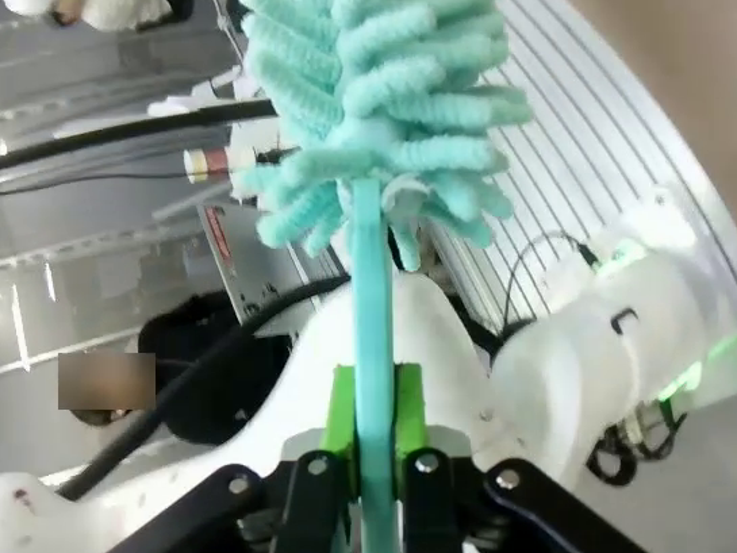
Comparing how far the spot at pixel [469, 410] and the spot at pixel [524, 43] are from the camera, the farther is the spot at pixel [524, 43].
The spot at pixel [164, 35] is at a depth of 379.1 cm.
The spot at pixel [75, 272] is at a depth of 285.0 cm.
The spot at pixel [725, 252] has a depth from the camera of 40.3 cm.
From the spot at pixel [164, 35] to the spot at pixel [725, 252] it is 458.4 cm.
Of the spot at pixel [649, 438] and the spot at pixel [565, 364], the camera is closer to the spot at pixel [565, 364].
